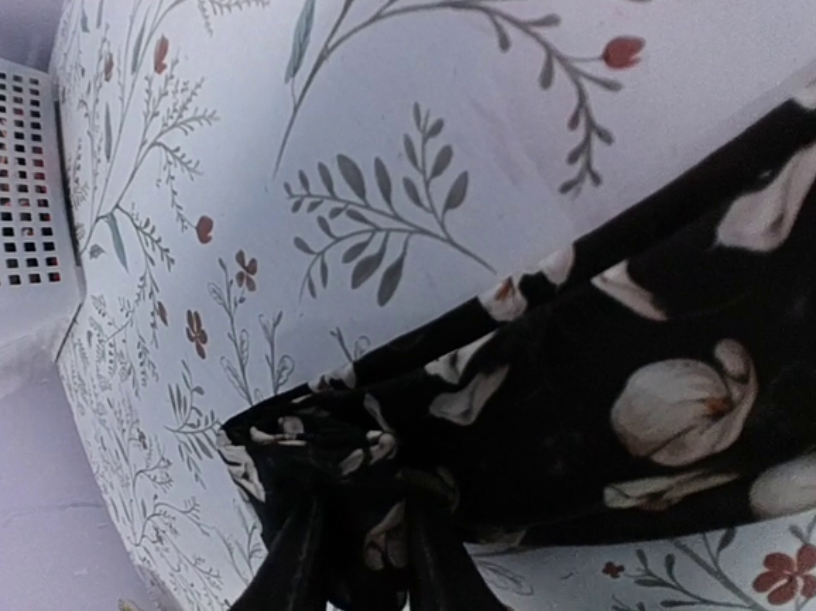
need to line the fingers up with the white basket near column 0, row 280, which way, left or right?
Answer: left
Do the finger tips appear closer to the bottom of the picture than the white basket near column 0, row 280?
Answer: yes
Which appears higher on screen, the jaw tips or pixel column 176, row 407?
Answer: pixel column 176, row 407
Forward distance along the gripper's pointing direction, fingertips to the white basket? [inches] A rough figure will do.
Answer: 5
